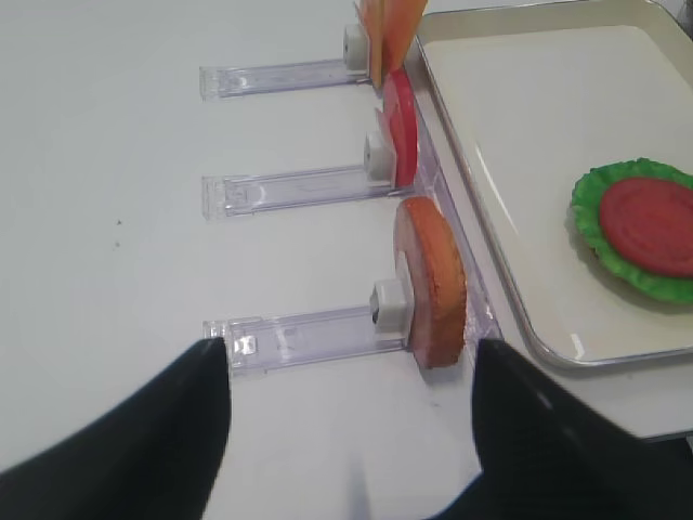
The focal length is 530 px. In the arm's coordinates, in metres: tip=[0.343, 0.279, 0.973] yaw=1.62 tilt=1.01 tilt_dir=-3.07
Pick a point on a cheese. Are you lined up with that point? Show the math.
Cheese: pixel (376, 33)
Going straight down, the gripper lands at: (362, 514)
Gap right in the image: about 0.022 m
Gap up in the image: about 0.343 m
Image right, in the arm's axes = (cos(yaw), sin(yaw)) = (cos(1.62), sin(1.62)) = (-0.049, 0.999)
Image up, in the arm's axes = (-sin(yaw), cos(yaw)) = (-0.999, -0.049)
Move = gap right * image right + gap up * image up = 0.022 * (-0.049, 0.999) + 0.343 * (-0.999, -0.049) = (-0.344, 0.005) m
Target = tip + move = (0.343, 0.279) + (-0.344, 0.005) = (-0.001, 0.284) m
Distance to move = sqrt((-0.344)^2 + 0.005^2) = 0.344 m
Lined up (within 0.02 m)? 0.344 >= 0.02, so no
